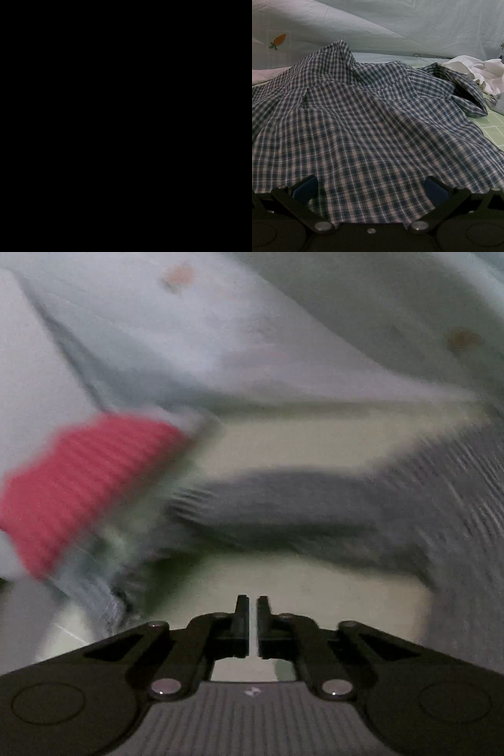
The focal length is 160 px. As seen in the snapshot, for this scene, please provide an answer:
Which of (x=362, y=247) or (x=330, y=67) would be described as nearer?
(x=362, y=247)

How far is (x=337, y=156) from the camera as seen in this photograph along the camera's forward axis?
149 mm

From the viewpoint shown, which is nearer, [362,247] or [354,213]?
[362,247]

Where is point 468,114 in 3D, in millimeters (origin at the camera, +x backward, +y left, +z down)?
(-249, -154, -22)

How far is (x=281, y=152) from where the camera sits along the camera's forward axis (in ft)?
0.508

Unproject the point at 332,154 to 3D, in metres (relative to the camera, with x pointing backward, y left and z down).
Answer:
(-0.151, 0.044, 0.027)

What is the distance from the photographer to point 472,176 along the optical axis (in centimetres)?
13.7

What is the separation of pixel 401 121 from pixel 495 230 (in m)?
0.157

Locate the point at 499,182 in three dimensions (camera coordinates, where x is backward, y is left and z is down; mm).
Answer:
(-125, -124, 54)

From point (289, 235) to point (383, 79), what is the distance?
27.8 centimetres

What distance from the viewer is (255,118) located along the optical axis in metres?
0.172

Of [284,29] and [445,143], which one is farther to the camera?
[284,29]

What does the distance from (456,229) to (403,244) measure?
0.021 metres

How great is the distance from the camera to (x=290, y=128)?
6.70 inches

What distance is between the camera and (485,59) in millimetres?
521

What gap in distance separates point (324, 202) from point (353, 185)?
0.029 m

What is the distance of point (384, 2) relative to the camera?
361 millimetres

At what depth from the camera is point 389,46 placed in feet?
1.517

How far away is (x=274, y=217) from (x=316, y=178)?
7.3 cm

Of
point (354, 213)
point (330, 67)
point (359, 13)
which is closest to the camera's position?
point (354, 213)

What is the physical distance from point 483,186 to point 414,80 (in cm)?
20.8

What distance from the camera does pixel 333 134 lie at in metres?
0.164

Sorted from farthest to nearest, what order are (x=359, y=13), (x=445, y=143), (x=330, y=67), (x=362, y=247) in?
(x=359, y=13) > (x=330, y=67) > (x=445, y=143) > (x=362, y=247)
